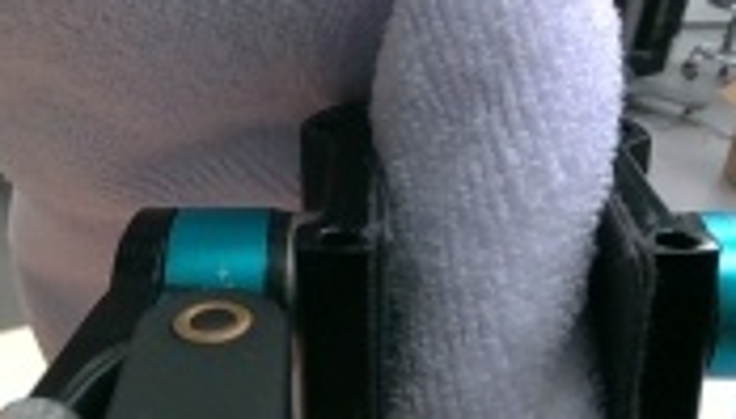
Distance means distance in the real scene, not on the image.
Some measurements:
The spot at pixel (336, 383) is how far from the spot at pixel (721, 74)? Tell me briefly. 4629 millimetres or so.
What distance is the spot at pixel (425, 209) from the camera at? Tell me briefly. 84 millimetres from the camera.
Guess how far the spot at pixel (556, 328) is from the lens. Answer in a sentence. The depth is 84 millimetres.
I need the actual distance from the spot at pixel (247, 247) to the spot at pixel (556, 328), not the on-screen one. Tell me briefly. Somewhere around 29 millimetres.
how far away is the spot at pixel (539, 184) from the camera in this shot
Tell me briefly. Looks like 83 millimetres.
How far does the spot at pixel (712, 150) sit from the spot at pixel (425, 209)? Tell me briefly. 3541 millimetres or so.
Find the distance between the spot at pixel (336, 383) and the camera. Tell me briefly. Roughly 78 millimetres.
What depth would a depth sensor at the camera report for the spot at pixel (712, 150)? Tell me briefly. Looks like 3381 millimetres.
